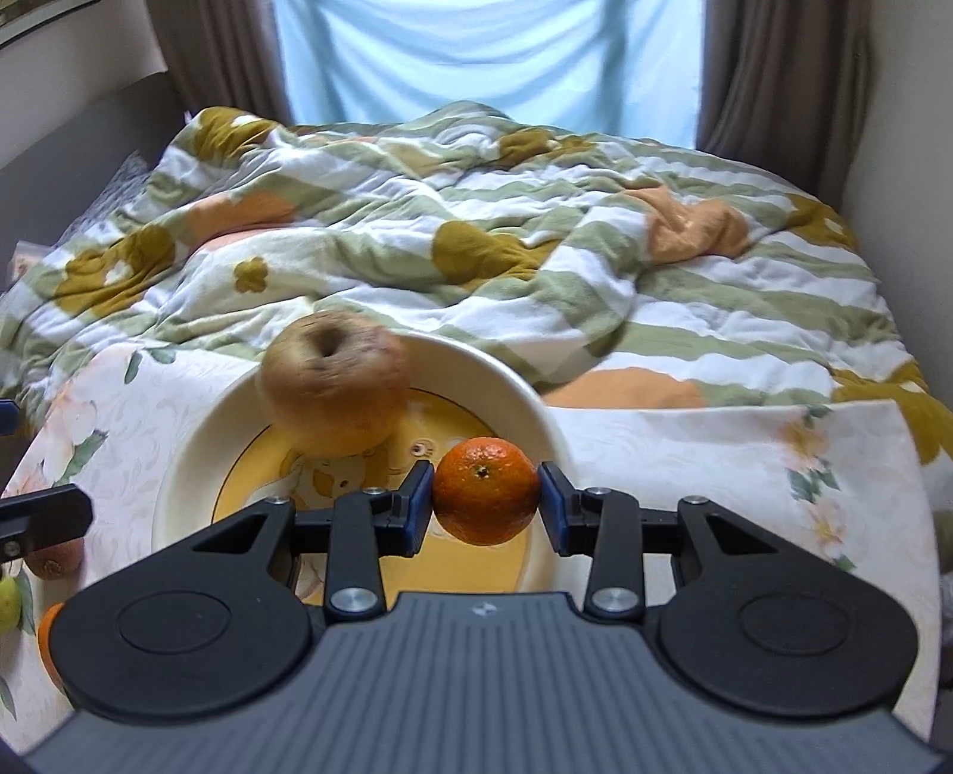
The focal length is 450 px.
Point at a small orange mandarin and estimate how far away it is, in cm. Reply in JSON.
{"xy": [484, 490], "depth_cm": 11.9}
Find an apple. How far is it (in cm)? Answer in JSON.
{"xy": [333, 384], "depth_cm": 17.4}
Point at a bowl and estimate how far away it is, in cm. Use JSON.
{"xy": [184, 459], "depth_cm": 18.7}
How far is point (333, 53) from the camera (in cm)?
111.8
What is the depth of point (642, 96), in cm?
105.4
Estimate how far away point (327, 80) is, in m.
1.191
